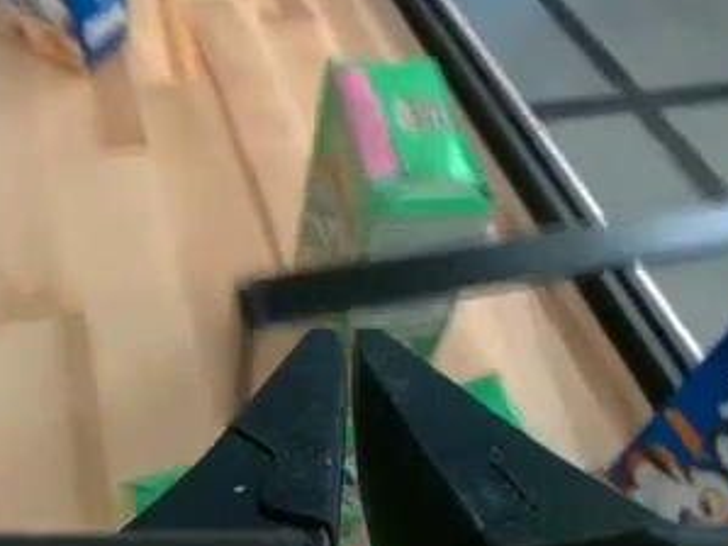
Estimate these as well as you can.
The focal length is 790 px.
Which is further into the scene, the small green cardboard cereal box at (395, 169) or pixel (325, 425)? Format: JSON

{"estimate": "small green cardboard cereal box at (395, 169)"}

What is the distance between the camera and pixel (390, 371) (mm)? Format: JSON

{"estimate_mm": 91}

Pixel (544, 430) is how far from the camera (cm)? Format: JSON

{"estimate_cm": 34.4}

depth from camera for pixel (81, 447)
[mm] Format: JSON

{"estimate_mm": 298}

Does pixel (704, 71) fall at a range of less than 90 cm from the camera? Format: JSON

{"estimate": false}

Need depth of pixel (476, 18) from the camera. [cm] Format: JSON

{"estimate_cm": 215.5}

